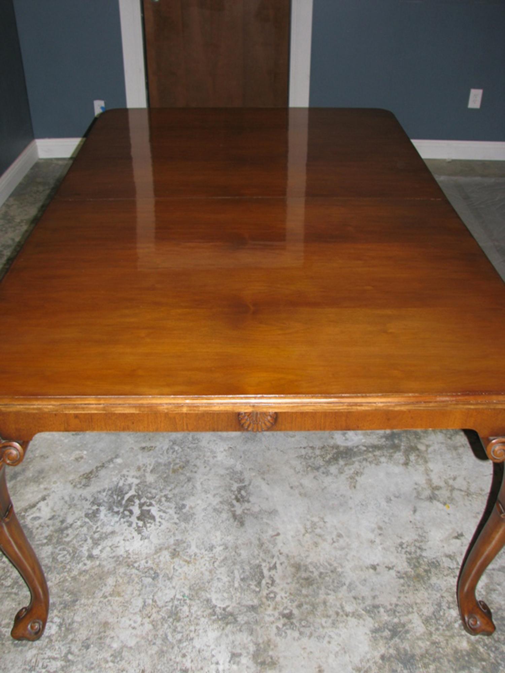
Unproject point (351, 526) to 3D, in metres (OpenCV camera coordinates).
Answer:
(0.28, 0.54, 1.81)

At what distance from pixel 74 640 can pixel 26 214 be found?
267 cm

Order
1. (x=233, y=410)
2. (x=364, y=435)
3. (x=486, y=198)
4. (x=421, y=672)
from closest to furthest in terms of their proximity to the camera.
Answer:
1. (x=233, y=410)
2. (x=421, y=672)
3. (x=364, y=435)
4. (x=486, y=198)

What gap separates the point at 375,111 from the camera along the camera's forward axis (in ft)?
9.61

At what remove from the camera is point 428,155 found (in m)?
4.40

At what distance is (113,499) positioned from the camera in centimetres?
189

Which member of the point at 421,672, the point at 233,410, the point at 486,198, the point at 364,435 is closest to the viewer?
the point at 233,410

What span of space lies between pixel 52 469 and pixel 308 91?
314 cm

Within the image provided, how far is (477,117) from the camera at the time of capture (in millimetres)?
4285

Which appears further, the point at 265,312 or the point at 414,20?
the point at 414,20

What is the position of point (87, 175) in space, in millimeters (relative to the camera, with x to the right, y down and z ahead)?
(-571, -556, 2213)

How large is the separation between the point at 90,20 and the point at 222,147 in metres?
2.14

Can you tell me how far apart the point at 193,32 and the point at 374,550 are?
3.46 m

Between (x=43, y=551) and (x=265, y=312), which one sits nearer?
(x=265, y=312)

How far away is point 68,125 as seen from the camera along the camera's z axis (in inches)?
168

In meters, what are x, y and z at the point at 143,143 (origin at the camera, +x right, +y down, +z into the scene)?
(-0.42, -0.75, 2.50)

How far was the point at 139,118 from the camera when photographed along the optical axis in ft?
9.12

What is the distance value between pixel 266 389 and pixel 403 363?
290 millimetres

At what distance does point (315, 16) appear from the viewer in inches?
155

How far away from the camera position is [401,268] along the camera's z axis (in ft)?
5.46

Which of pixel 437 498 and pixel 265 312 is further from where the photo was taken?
pixel 437 498

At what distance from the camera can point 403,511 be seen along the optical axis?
1.86 m

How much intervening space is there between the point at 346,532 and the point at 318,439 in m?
0.40
